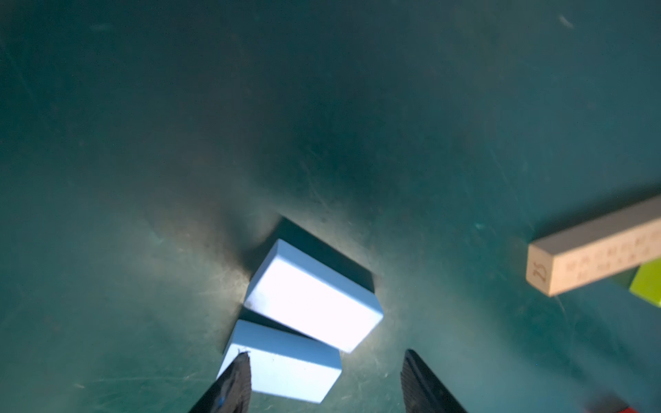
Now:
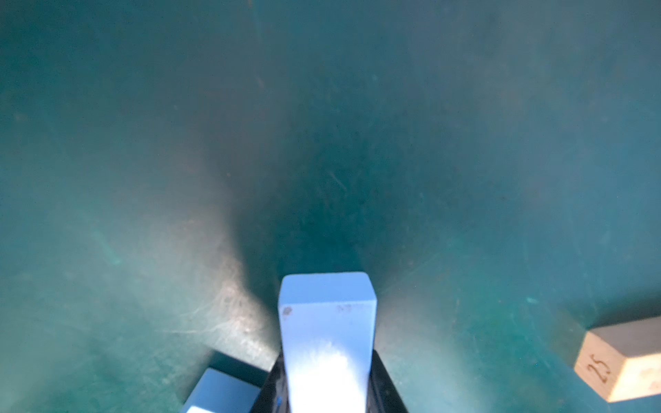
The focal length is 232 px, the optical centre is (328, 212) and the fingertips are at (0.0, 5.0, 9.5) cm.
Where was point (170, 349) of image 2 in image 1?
[207, 308]
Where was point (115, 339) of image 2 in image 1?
[165, 306]
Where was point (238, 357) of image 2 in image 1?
[257, 310]
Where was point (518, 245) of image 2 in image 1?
[459, 184]
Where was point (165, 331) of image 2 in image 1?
[202, 294]
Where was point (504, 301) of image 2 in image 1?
[458, 230]
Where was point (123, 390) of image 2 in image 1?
[174, 348]
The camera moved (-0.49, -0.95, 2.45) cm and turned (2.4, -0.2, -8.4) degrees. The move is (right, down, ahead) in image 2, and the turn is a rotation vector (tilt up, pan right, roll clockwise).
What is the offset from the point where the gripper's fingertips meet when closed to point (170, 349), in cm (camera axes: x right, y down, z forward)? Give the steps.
Match in image 1: (207, 308)
Lens distortion: small
Corrected for the turn = (207, 308) rotated by (-2.4, 0.2, 8.4) degrees = (192, 300)
Disparity in y = 300 - 349 = -49 px
Pixels from centre = 300 - 212 = 88 px
Depth = (focal length * move down - pixels from centre * move ahead) / disparity = (232 * (-0.95) - 88 * 2.45) / (-49) = (-220.4 - 215.6) / (-49) = -436 / (-49) = 8.9 cm
Right of the camera ≈ -6.1 cm
Down from the camera ≈ 5.0 cm
From the fingertips = (right, down, depth) - fingertips = (-6.1, 5.0, 8.9) - (0.0, 5.0, 9.5) = (-6.1, 0.0, -0.6) cm
Would the fingertips close on that exact spot? no
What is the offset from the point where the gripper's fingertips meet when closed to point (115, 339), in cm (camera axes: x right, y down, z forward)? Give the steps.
Match in image 1: (165, 306)
Lens distortion: small
Corrected for the turn = (165, 306) rotated by (-2.4, 0.2, 8.4) degrees = (151, 292)
Disparity in y = 292 - 339 = -47 px
Pixels from centre = 292 - 212 = 80 px
Depth = (focal length * move down - pixels from centre * move ahead) / disparity = (232 * (-0.95) - 80 * 2.45) / (-47) = (-220.4 - 196) / (-47) = -416.4 / (-47) = 8.9 cm
Right of the camera ≈ -8.2 cm
Down from the camera ≈ 4.6 cm
From the fingertips = (right, down, depth) - fingertips = (-8.2, 4.6, 8.9) - (0.0, 5.0, 9.5) = (-8.2, -0.4, -0.6) cm
Would the fingertips close on that exact spot? no
